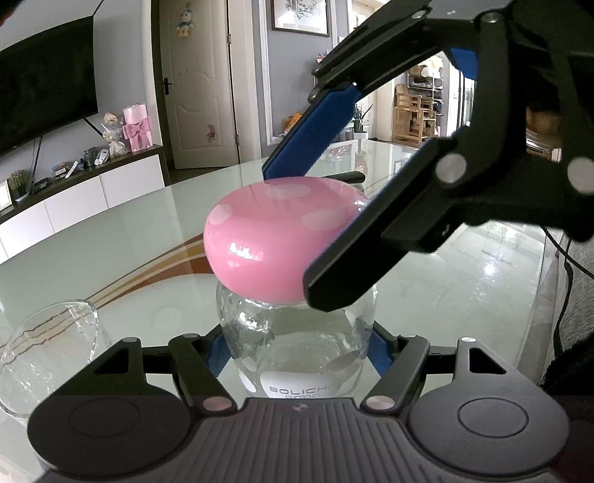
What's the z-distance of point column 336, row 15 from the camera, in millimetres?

2449 millimetres

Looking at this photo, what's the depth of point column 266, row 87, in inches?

100.0 inches

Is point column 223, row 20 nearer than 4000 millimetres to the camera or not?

Yes

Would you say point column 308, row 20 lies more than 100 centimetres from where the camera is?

Yes

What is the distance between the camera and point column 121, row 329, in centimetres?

30.9 centimetres

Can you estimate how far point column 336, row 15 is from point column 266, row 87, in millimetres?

1425 millimetres

